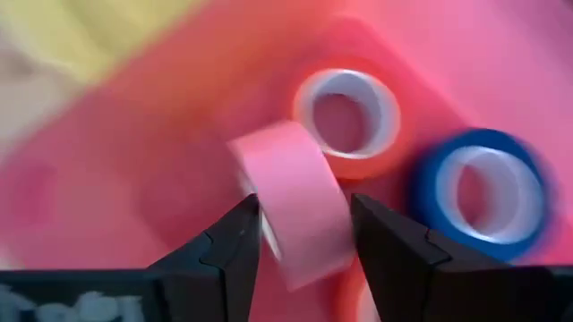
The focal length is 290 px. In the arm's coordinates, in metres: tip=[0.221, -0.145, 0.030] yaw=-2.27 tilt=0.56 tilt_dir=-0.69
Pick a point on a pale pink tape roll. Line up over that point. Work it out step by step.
Pale pink tape roll: pixel (295, 210)
Where the gripper would land: (313, 210)
Offset right in the image ≈ -0.007 m
Offset up in the image ≈ -0.001 m
Image right, in the arm's axes = (cos(yaw), sin(yaw)) = (cos(-2.27), sin(-2.27)) = (-0.644, -0.765)
Image up, in the arm's axes = (-sin(yaw), cos(yaw)) = (0.765, -0.644)
Move = offset right × image right + offset up × image up = -0.007 × (-0.644, -0.765) + (-0.001) × (0.765, -0.644) = (0.004, 0.006) m
Target = tip + move = (0.221, -0.145) + (0.004, 0.006) = (0.225, -0.139) m
Length of the move = √(0.004² + 0.006²) = 0.007 m
Lined up already (within 0.02 m)? 0.007 < 0.02, so yes
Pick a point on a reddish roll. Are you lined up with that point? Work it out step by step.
Reddish roll: pixel (348, 111)
Where the gripper would land: (313, 210)
Offset right in the image ≈ 0.023 m
Offset up in the image ≈ 0.055 m
Image right, in the arm's axes = (cos(yaw), sin(yaw)) = (cos(-2.27), sin(-2.27)) = (-0.644, -0.765)
Image up, in the arm's axes = (-sin(yaw), cos(yaw)) = (0.765, -0.644)
Move = offset right × image right + offset up × image up = 0.023 × (-0.644, -0.765) + 0.055 × (0.765, -0.644) = (0.027, -0.053) m
Target = tip + move = (0.221, -0.145) + (0.027, -0.053) = (0.248, -0.198) m
Length of the move = √(0.027² + (-0.053)²) = 0.059 m
Lined up (within 0.02 m)? 0.059 ≥ 0.02, so no
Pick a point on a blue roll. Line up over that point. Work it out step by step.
Blue roll: pixel (483, 191)
Where the gripper would land: (313, 210)
Offset right in the image ≈ 0.099 m
Offset up in the image ≈ 0.011 m
Image right, in the arm's axes = (cos(yaw), sin(yaw)) = (cos(-2.27), sin(-2.27)) = (-0.644, -0.765)
Image up, in the arm's axes = (-sin(yaw), cos(yaw)) = (0.765, -0.644)
Move = offset right × image right + offset up × image up = 0.099 × (-0.644, -0.765) + 0.011 × (0.765, -0.644) = (-0.055, -0.083) m
Target = tip + move = (0.221, -0.145) + (-0.055, -0.083) = (0.166, -0.228) m
Length of the move = √((-0.055)² + (-0.083)²) = 0.100 m
Lined up already (within 0.02 m)? 0.100 ≥ 0.02, so no
